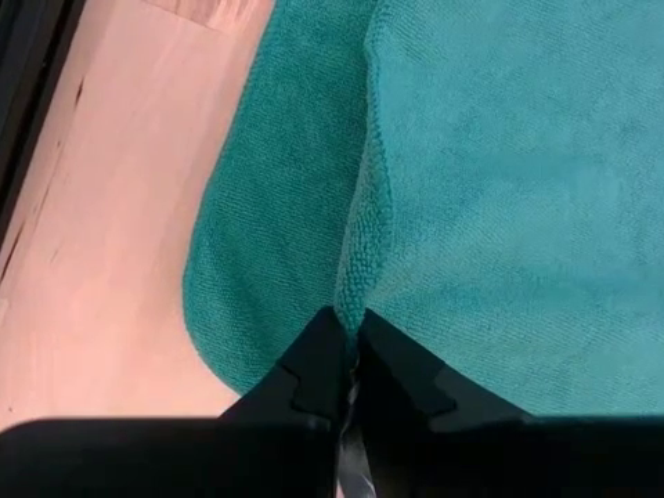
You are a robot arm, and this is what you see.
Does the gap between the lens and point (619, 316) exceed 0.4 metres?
no
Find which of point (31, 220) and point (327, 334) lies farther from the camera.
point (31, 220)
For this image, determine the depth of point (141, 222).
0.171 metres
